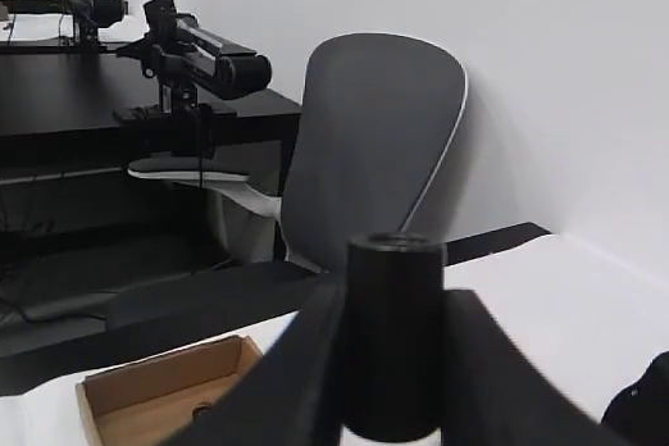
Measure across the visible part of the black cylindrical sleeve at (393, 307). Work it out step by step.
Real size ≈ 3.3 cm
Edges: (388, 442), (396, 235)
Apparent size = √((396 − 388)² + (442 − 235)²) = 207 px
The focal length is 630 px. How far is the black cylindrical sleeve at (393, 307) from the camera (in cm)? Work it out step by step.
Distance = focal length × real size / apparent size = 630 × 3.3 / 207 = 10.0 cm
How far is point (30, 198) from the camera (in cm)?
242.0
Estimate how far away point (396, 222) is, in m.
1.15
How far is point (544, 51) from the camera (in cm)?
101.3
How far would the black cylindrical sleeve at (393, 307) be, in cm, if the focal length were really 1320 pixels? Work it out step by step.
Distance = focal length × real size / apparent size = 1320 × 3.3 / 207 = 21.0 cm
